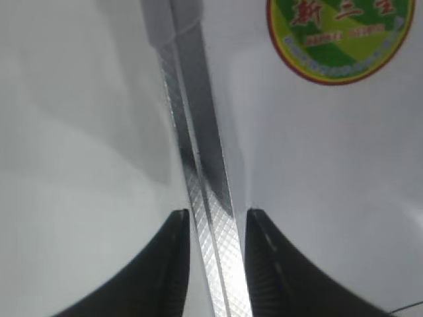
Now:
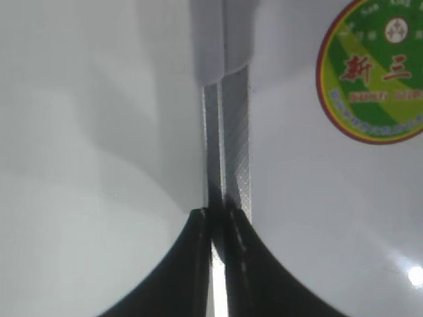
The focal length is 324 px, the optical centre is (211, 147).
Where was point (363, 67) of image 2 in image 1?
[313, 9]
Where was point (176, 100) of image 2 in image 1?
[139, 67]
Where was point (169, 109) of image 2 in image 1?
[134, 78]
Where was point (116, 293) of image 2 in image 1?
[114, 258]
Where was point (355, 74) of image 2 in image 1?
[306, 18]
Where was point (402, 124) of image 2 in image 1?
[361, 62]
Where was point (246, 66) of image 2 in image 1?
[197, 23]
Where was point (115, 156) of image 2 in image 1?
[91, 129]
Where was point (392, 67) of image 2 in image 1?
[341, 6]
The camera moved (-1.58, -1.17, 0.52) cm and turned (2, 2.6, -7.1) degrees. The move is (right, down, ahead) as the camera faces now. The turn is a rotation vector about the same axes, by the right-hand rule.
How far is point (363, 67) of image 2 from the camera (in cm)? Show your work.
In image 1: (313, 9)
Lens distortion: small
Without the rotation = (313, 9) rotated by (-2, -2.6, 7.1) degrees = (311, 36)
Parallax in x = 311 - 363 = -52 px
Pixels from centre = 311 - 211 = 100 px
Depth = (focal length * move right - pixels from centre * move ahead) / parallax = (324 * (-1.58) - 100 * 0.52) / (-52) = (-511.92 - 52) / (-52) = -563.92 / (-52) = 10.8 cm
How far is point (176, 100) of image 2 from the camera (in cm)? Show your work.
In image 1: (139, 67)
Lens distortion: small
Without the rotation = (139, 67) rotated by (-2, -2.6, 7.1) degrees = (134, 69)
Parallax in x = 134 - 176 = -42 px
Pixels from centre = 134 - 211 = -77 px
Depth = (focal length * move right - pixels from centre * move ahead) / parallax = (324 * (-1.58) - (-77) * 0.52) / (-42) = (-511.92 - (-40.04)) / (-42) = -471.88 / (-42) = 11.2 cm
